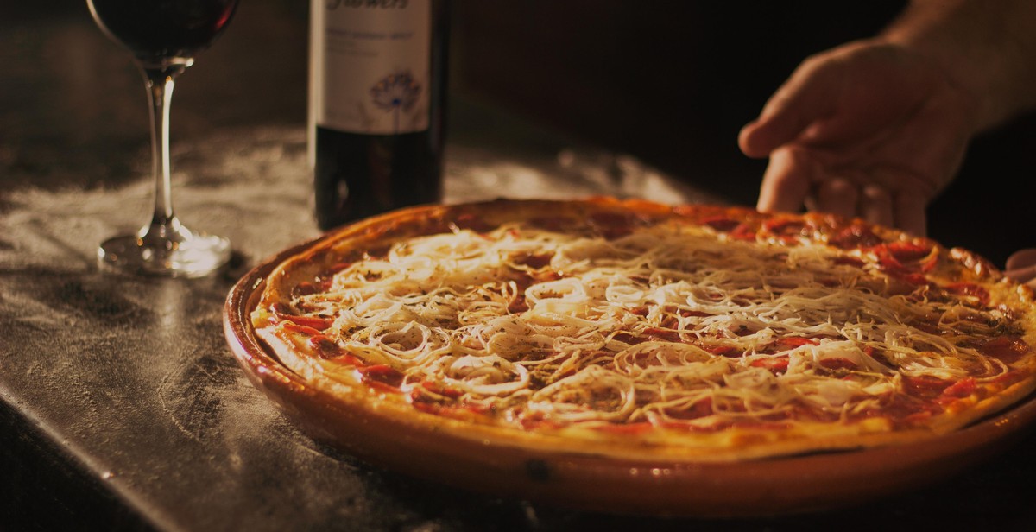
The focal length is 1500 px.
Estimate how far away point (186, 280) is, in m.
0.768
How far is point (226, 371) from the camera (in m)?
0.672
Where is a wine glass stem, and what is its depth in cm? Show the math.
Position in the image: (161, 148)
Endpoints: (161, 67), (165, 237)
Span in the image = √((165 - 161)² + (237 - 67)²) = 170 px
Actual span ≈ 8.9 cm
Depth = focal length · actual span / span in the image = 1500 · 8.9 / 170 = 78.5 cm
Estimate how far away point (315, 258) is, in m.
0.722
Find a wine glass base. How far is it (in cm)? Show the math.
Position in the image: (165, 255)
Endpoints: (97, 255), (229, 255)
Span in the image = 229 - 97 = 132 px
Actual span ≈ 6.9 cm
Depth = focal length · actual span / span in the image = 1500 · 6.9 / 132 = 78.4 cm
